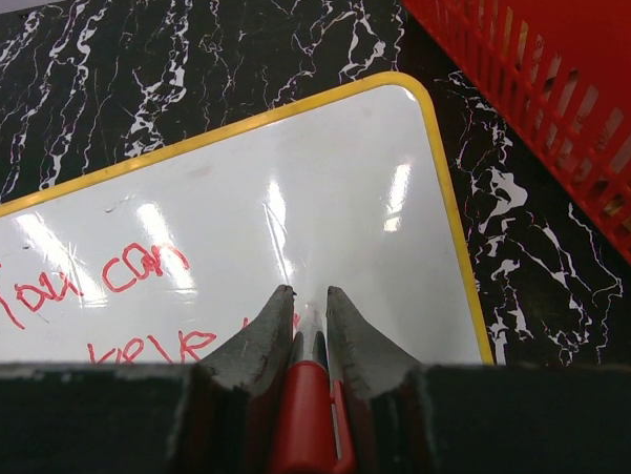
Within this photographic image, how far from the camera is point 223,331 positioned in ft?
0.742

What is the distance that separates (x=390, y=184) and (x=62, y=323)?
0.196m

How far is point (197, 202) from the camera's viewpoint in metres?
0.208

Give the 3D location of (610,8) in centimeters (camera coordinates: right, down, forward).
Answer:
(13.1, -10.1, 18.2)

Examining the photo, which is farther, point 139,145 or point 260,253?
point 139,145

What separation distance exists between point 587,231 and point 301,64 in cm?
29.9

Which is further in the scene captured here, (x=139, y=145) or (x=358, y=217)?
(x=139, y=145)

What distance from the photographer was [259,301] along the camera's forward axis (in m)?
0.221

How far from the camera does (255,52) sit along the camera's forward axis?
44.3 cm

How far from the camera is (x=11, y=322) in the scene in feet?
0.755

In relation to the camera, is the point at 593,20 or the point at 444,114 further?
the point at 444,114

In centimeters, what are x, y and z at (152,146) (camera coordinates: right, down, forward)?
(-16.7, -9.3, 42.4)

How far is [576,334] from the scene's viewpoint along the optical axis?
265 millimetres

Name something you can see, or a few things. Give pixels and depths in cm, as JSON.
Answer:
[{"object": "red marker", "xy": [305, 410], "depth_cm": 7.7}]

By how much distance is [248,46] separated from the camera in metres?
0.450

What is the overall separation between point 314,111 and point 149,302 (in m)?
0.133

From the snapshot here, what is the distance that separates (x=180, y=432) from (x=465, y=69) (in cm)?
38.0

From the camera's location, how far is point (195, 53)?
46.6cm
